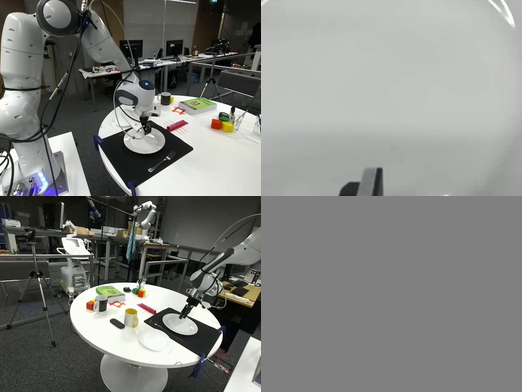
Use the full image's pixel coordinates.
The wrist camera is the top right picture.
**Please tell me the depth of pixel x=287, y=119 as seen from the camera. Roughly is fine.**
approx. 20 cm

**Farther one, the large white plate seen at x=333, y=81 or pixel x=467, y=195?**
pixel x=467, y=195

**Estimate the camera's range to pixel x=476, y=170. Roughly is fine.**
approx. 24 cm

